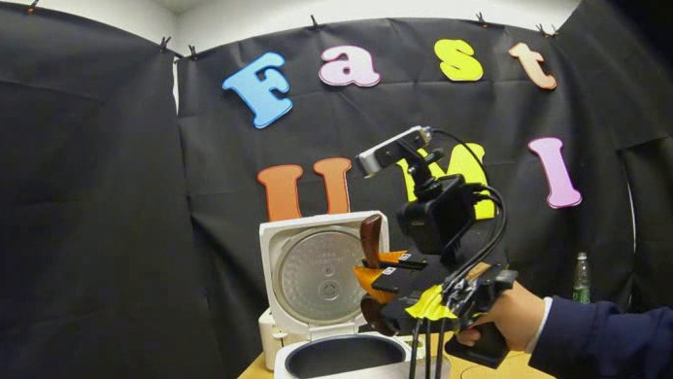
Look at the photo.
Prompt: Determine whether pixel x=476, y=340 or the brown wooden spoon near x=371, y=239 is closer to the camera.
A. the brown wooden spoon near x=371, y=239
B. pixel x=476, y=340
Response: B.

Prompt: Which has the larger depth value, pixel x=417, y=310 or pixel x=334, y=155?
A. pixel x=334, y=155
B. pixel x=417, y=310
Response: A.

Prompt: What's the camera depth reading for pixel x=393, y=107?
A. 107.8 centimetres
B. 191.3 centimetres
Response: A.

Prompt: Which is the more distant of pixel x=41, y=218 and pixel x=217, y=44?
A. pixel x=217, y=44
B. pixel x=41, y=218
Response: A.

